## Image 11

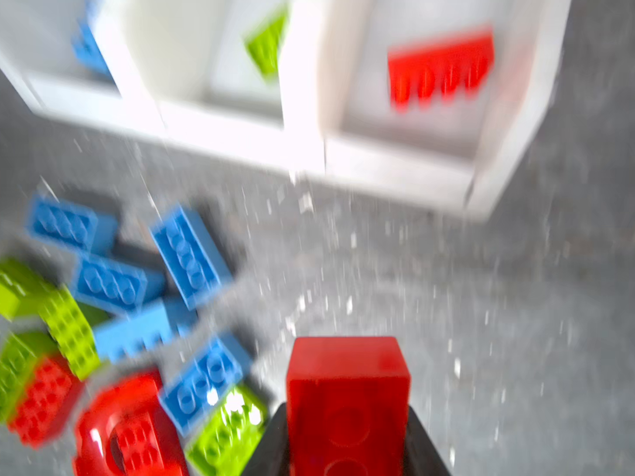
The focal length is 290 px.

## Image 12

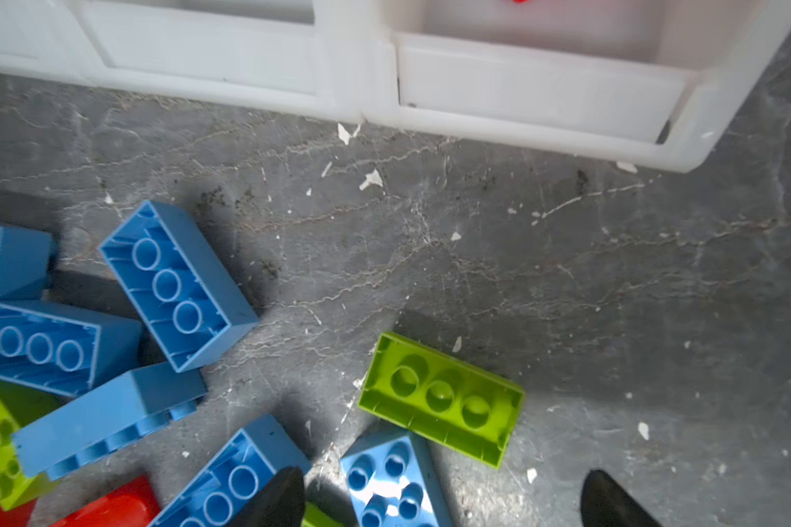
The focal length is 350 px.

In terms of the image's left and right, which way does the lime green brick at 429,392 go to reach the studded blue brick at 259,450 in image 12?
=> left
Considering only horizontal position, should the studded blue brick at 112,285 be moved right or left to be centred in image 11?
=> right
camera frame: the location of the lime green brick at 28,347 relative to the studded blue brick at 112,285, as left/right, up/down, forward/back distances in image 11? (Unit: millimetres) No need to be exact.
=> 74 to the left / 48 down / 5 forward
